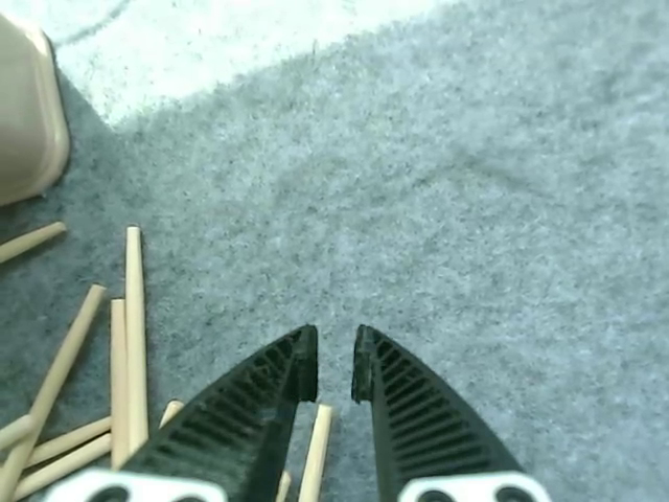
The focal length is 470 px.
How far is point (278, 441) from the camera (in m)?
0.096
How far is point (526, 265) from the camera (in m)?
0.149
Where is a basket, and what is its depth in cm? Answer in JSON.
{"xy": [26, 116], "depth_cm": 16.0}
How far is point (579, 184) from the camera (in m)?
0.150
